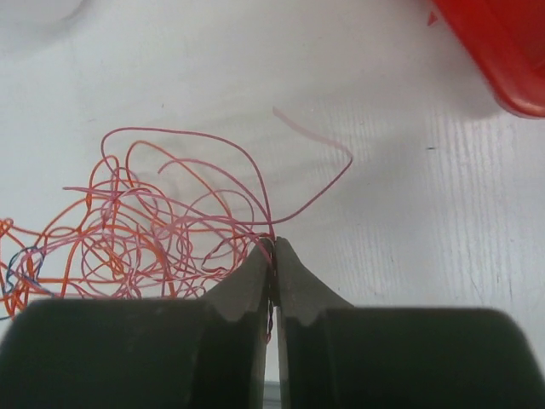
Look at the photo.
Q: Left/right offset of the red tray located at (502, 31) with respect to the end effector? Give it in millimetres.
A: right by 106 millimetres
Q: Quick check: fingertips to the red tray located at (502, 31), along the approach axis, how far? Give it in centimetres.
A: 7.9 centimetres
